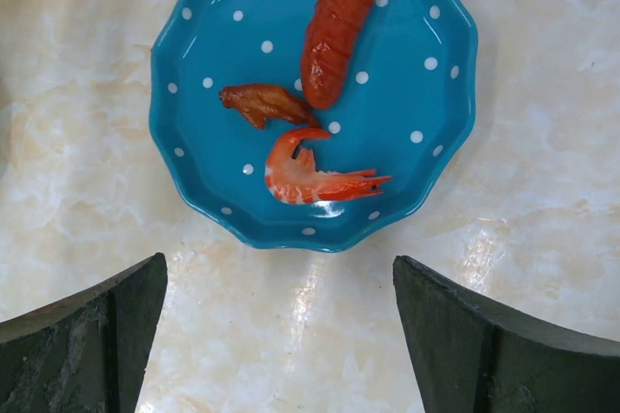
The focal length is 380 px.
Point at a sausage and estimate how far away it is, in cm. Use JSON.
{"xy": [333, 25], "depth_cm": 20.5}
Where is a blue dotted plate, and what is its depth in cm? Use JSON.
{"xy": [400, 118], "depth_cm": 22.2}
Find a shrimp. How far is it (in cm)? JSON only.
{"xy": [300, 185], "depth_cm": 22.6}
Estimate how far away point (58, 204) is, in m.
0.29
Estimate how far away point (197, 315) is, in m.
0.27
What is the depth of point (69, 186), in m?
0.29
